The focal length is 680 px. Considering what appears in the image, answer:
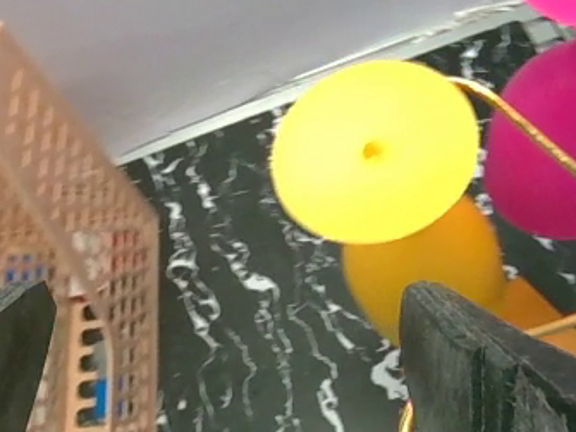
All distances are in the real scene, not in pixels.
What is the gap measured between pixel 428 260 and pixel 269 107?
1.312 feet

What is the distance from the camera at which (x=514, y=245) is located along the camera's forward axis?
56.7 centimetres

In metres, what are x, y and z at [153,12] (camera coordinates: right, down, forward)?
(-0.117, -0.177, 0.584)

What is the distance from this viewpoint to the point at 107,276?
0.509m

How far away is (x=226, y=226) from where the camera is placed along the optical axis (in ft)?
2.057

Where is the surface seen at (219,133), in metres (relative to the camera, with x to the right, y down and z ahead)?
(-0.069, -0.083, 0.676)

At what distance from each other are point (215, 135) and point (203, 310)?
0.602 ft

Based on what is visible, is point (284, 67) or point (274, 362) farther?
point (284, 67)

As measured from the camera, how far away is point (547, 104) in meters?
0.322

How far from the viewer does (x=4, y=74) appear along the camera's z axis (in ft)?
1.328

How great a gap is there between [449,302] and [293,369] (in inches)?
17.49

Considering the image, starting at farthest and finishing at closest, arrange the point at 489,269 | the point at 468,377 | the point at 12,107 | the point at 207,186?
the point at 207,186
the point at 12,107
the point at 489,269
the point at 468,377

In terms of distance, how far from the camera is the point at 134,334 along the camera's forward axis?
1.798ft

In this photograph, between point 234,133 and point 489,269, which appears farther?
point 234,133

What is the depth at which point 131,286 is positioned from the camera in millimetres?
552

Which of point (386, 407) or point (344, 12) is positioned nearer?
point (386, 407)

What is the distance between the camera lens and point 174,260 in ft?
2.039

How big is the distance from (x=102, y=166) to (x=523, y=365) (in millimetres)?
479

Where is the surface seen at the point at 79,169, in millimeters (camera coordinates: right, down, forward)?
(-154, -34, 492)

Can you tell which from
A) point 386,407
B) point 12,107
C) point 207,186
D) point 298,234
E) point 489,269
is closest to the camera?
point 489,269

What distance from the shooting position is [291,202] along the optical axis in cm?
24.8

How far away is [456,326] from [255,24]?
0.553 m

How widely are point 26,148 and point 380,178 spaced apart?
0.870 feet
